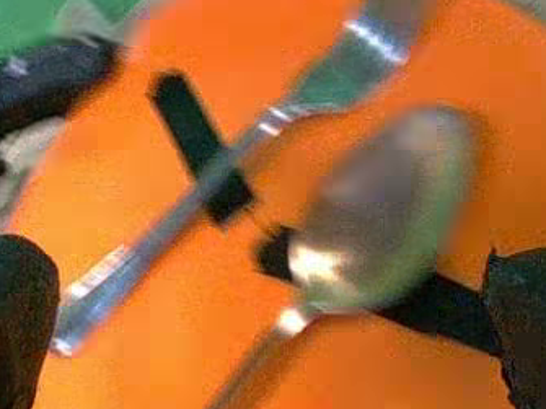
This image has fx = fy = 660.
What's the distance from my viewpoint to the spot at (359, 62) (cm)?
24.4
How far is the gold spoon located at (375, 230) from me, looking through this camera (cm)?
18.9
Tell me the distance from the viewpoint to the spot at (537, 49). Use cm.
21.3
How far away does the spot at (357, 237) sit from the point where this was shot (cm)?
19.1
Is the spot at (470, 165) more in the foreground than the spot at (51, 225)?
Yes
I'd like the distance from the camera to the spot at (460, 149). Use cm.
19.6
